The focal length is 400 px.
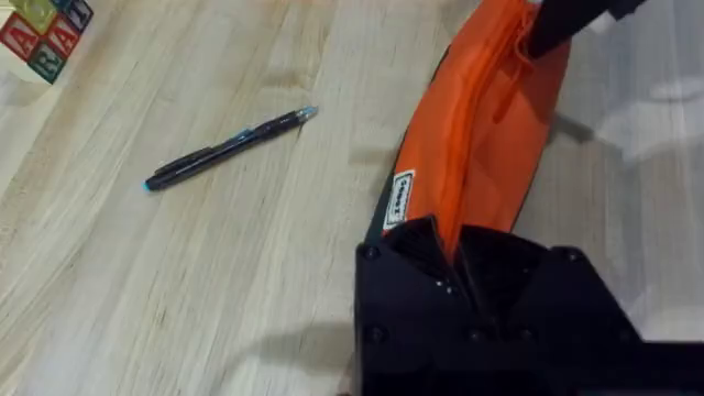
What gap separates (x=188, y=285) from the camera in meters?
0.279

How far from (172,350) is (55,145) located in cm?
21.1

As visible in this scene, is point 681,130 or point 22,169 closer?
point 681,130

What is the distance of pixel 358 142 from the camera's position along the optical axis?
1.027 ft

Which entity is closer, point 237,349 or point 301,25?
point 237,349

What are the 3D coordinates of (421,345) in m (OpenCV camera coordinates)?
(0.019, 0.038, 0.106)

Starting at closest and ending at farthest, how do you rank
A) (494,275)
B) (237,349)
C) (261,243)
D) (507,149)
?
(494,275) < (507,149) < (237,349) < (261,243)

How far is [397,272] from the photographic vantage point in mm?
136

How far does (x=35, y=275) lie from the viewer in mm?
293

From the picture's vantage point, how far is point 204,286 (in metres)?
0.277

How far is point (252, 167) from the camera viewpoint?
1.026ft

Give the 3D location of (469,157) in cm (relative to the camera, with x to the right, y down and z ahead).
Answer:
(6.3, -2.3, 20.8)

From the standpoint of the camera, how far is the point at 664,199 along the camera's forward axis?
0.273 m

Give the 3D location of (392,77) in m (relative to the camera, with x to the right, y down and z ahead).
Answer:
(0.036, -0.105, 0.336)

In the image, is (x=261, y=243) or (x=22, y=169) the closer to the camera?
(x=261, y=243)

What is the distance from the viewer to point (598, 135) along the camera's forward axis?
0.974 feet

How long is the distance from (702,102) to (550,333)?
0.308 meters

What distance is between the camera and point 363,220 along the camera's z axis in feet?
0.939

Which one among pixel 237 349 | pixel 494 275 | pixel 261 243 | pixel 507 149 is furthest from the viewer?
pixel 261 243

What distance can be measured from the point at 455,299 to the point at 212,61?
0.326 meters

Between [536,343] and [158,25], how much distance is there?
0.421 metres

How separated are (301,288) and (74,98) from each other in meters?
0.277

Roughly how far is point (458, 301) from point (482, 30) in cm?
17.2
